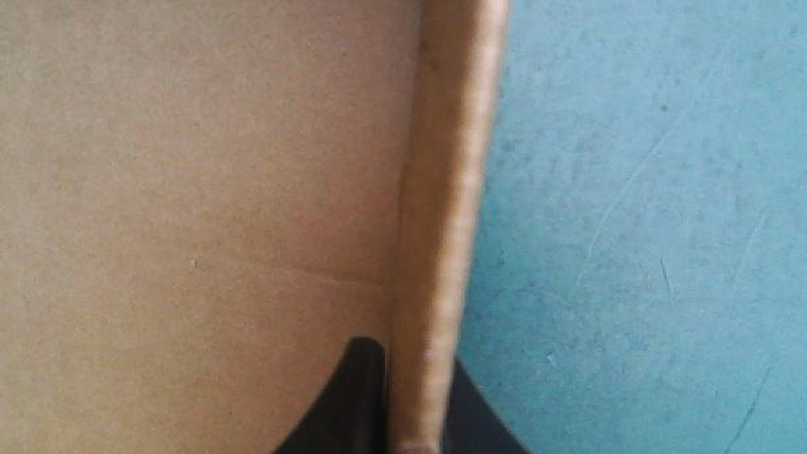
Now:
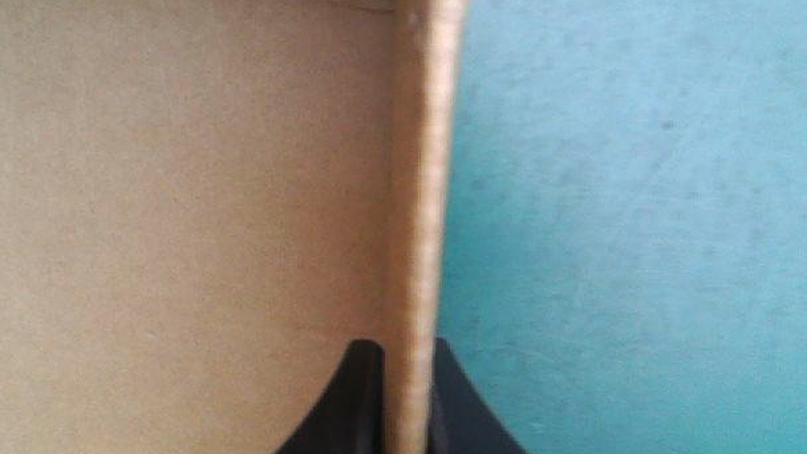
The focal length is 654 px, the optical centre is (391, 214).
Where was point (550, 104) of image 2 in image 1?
[569, 85]
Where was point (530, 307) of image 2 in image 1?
[547, 255]
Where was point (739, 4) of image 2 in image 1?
[722, 15]
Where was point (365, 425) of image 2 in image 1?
on the gripper
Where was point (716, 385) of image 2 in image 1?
[706, 334]
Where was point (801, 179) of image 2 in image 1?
[775, 158]
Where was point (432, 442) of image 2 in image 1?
on the gripper
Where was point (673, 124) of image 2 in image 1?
[669, 106]
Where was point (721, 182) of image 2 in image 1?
[709, 156]
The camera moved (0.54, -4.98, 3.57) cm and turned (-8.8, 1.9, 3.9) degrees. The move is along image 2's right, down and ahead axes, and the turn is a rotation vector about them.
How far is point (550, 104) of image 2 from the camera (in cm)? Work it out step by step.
In image 1: (569, 85)
Lens distortion: small
Corrected for the turn = (569, 85) rotated by (8.8, -1.9, -3.9) degrees = (540, -34)
Disparity in y = -34 - 104 = -138 px
Pixels from centre = -34 - 214 = -248 px
Depth = (focal length * move down - pixels from centre * move ahead) / disparity = (654 * (-4.98) - (-248) * 3.57) / (-138) = (-3256.92 - (-885.36)) / (-138) = -2371.56 / (-138) = 17.2 cm
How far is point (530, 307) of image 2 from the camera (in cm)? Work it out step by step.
In image 1: (547, 255)
Lens distortion: small
Corrected for the turn = (547, 255) rotated by (8.8, -1.9, -3.9) degrees = (524, 145)
Disparity in y = 145 - 307 = -162 px
Pixels from centre = 145 - 214 = -69 px
Depth = (focal length * move down - pixels from centre * move ahead) / disparity = (654 * (-4.98) - (-69) * 3.57) / (-162) = (-3256.92 - (-246.33)) / (-162) = -3010.59 / (-162) = 18.6 cm
